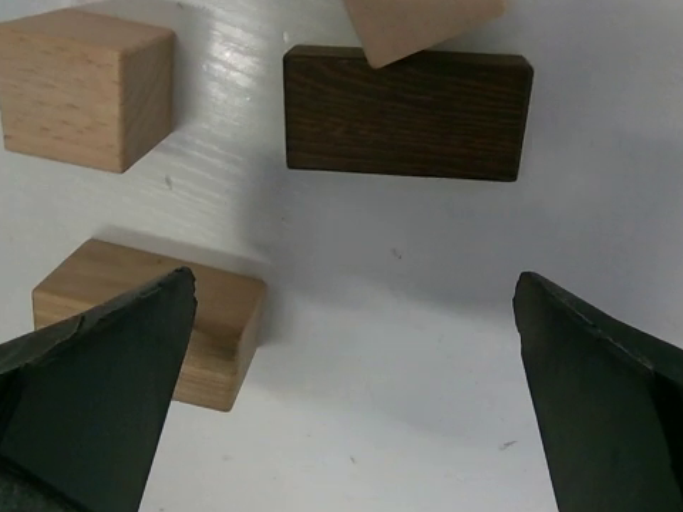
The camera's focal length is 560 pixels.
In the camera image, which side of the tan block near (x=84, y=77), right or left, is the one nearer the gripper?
right
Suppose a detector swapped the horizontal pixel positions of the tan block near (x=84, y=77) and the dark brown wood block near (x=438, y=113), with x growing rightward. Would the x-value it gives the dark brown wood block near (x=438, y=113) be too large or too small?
too small
